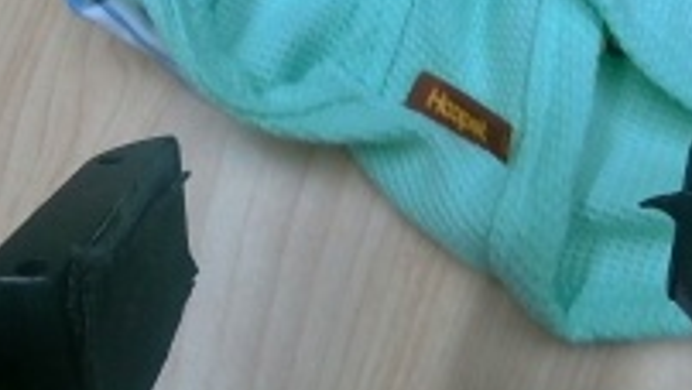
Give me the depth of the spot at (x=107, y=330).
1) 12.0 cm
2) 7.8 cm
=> 2
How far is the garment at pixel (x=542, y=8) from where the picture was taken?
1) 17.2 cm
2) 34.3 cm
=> 1
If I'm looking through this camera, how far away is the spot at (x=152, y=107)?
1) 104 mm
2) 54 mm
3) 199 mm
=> 3
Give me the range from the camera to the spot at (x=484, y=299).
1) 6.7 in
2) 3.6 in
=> 1
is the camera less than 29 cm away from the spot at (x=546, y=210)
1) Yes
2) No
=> 1
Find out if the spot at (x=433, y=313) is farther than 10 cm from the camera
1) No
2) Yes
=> 2
